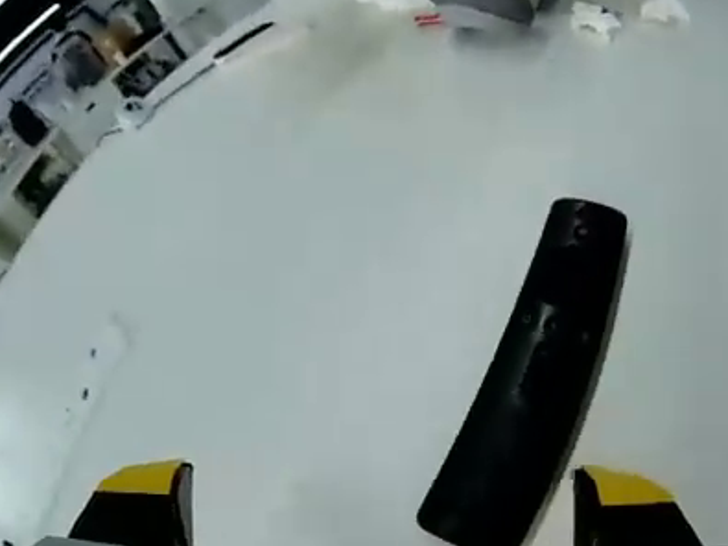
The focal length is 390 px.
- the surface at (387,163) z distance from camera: 236 mm
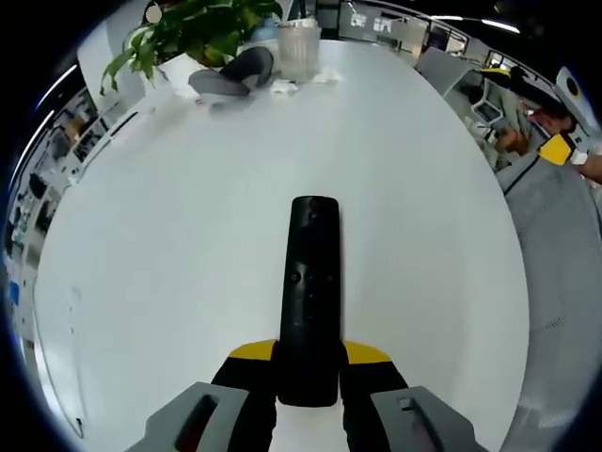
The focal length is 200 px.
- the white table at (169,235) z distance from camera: 155 mm
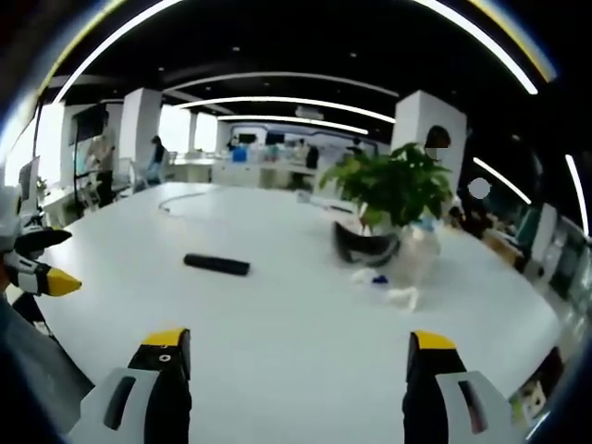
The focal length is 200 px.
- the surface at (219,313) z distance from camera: 274 mm
